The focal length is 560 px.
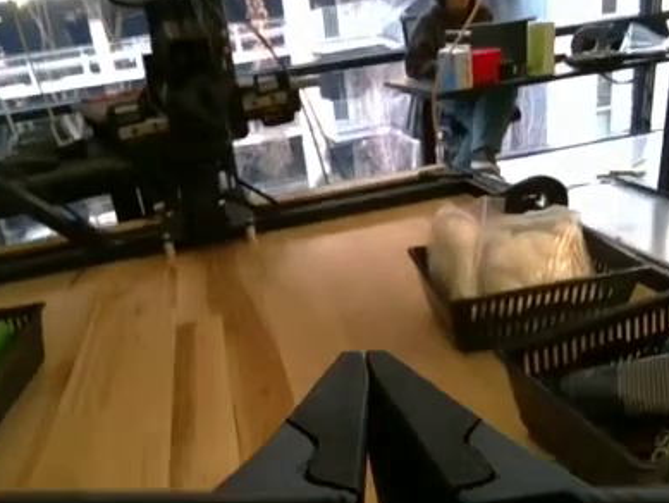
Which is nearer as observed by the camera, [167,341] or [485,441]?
[485,441]

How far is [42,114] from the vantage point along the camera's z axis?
3.470 m

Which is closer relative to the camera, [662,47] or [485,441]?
[485,441]

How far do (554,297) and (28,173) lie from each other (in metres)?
0.950

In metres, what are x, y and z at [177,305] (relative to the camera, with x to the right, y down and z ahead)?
(-0.161, 0.056, 0.568)

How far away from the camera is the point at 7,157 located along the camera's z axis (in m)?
1.069

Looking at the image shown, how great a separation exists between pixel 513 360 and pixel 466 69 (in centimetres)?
230.6

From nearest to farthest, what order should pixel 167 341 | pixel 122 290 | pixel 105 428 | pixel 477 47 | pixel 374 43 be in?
pixel 105 428, pixel 167 341, pixel 122 290, pixel 477 47, pixel 374 43

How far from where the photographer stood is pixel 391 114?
3.754 meters

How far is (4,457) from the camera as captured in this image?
0.368m

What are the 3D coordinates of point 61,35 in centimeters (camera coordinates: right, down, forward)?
(-164.4, -129.4, 334.7)

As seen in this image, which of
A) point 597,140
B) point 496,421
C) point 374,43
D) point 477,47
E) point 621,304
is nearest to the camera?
point 496,421

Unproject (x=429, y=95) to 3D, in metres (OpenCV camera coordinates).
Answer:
(0.422, -0.696, 2.554)

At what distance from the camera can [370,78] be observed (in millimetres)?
3675

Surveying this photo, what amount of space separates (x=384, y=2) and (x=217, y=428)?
358.3cm

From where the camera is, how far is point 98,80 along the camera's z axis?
346.1cm

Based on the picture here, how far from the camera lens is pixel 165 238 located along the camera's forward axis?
0.717 m

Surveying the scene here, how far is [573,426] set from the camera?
0.904 feet

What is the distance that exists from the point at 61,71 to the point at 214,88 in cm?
340.0

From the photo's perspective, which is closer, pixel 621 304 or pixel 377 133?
pixel 621 304

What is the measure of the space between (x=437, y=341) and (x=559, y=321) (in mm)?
92

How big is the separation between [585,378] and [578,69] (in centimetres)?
257.3

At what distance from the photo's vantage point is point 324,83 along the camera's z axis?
3.656 meters
